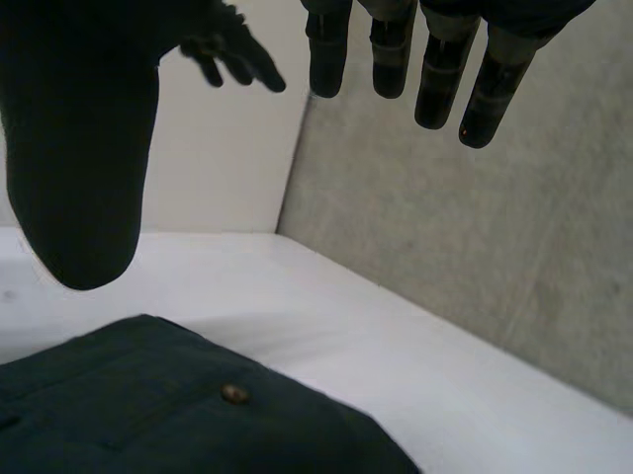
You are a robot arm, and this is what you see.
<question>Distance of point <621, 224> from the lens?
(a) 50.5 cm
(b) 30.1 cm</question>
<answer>(a)</answer>
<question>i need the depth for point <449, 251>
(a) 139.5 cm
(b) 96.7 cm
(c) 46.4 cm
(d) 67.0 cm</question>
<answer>(d)</answer>
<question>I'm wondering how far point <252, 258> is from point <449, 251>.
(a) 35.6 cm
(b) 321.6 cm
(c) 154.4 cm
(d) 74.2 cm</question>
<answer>(a)</answer>
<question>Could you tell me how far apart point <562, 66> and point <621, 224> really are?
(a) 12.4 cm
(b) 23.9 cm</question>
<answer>(b)</answer>
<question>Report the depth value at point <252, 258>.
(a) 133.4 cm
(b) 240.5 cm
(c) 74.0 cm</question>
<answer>(c)</answer>
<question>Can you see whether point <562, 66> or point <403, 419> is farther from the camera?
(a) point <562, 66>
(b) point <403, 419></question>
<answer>(a)</answer>
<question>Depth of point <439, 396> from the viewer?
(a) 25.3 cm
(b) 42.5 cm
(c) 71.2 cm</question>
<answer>(b)</answer>
